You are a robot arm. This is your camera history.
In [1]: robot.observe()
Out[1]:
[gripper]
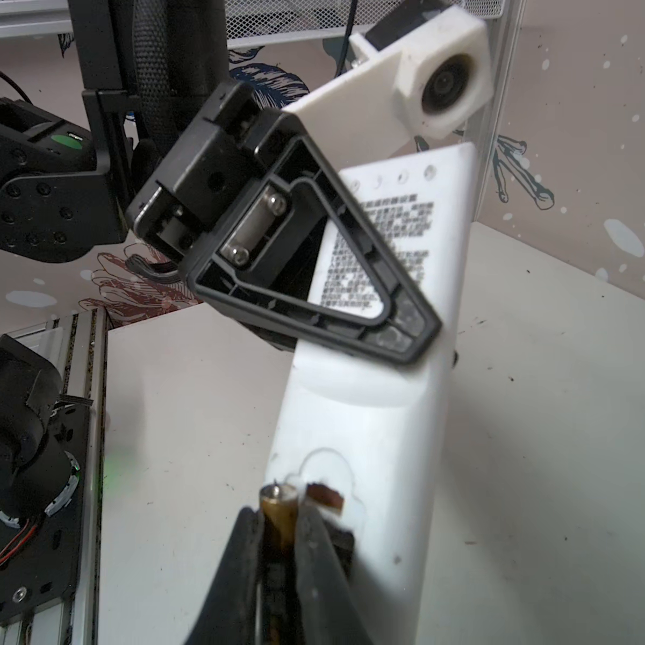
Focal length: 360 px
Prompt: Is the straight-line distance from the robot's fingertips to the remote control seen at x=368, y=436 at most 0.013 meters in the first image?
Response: no

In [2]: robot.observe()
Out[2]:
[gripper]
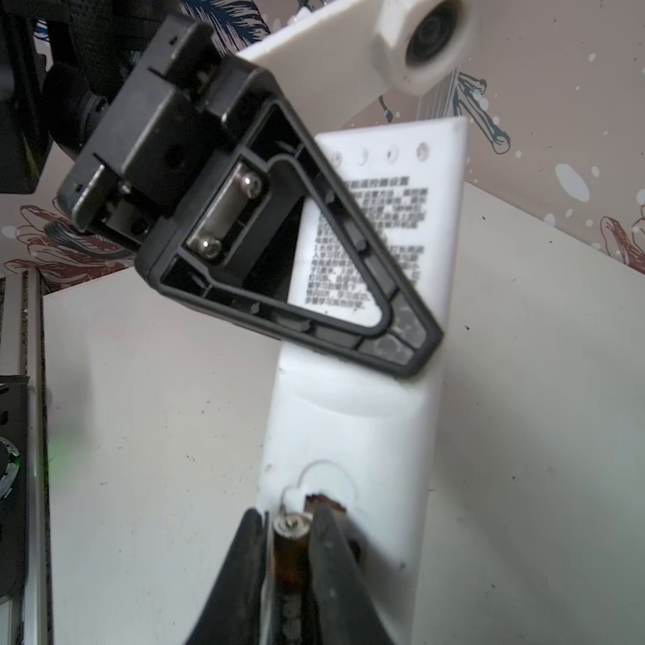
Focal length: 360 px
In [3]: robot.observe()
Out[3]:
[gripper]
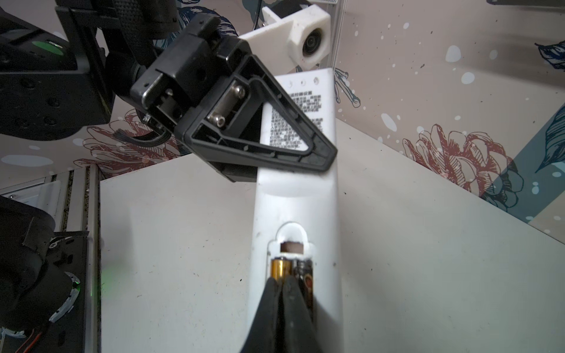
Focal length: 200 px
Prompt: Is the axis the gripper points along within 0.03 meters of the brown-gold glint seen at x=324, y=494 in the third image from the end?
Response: yes

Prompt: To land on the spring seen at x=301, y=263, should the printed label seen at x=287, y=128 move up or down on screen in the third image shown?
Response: down

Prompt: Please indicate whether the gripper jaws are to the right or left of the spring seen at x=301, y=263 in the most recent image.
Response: left

